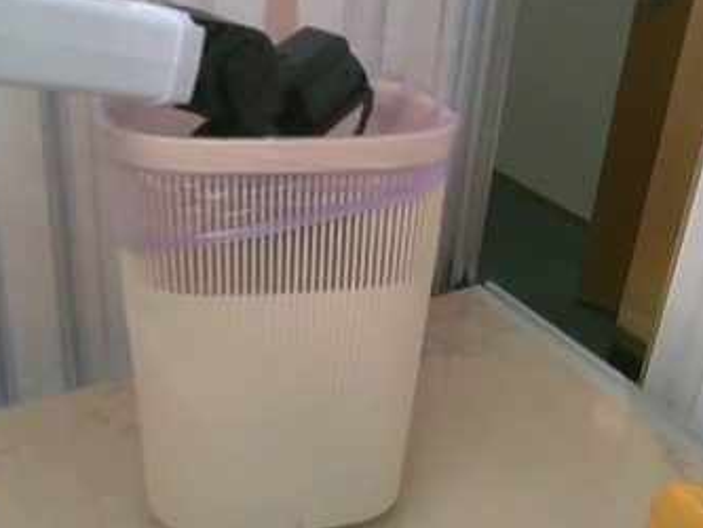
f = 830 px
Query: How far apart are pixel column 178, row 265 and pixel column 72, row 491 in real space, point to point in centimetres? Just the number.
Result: 28.8
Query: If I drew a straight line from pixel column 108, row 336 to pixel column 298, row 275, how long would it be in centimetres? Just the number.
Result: 42.0
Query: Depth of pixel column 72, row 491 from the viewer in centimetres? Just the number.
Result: 67.4
